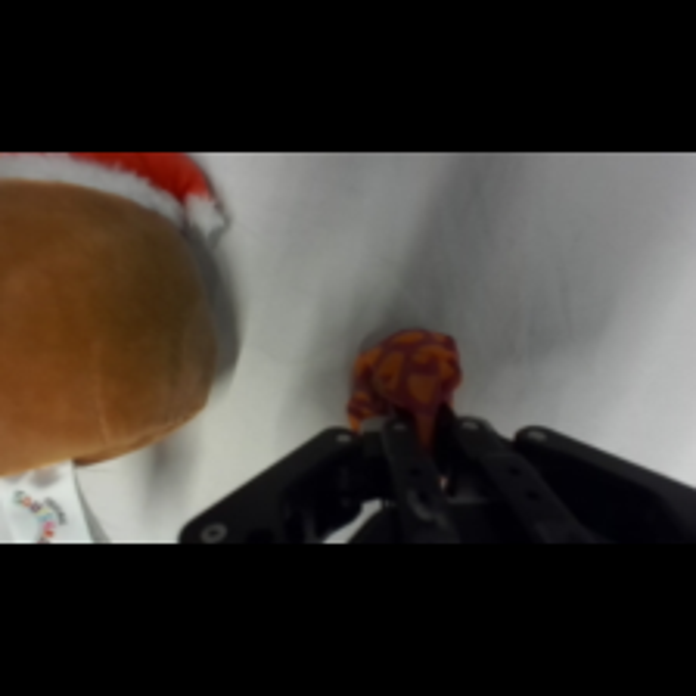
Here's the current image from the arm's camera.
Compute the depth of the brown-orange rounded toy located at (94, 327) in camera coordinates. 0.106 m
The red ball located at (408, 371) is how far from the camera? 0.143 m
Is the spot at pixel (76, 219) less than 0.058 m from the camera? no
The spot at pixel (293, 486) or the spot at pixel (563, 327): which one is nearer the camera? the spot at pixel (293, 486)
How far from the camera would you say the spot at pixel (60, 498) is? 0.119 m
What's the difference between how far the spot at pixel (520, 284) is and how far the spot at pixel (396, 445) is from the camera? 0.068 m
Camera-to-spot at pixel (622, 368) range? 0.181 m
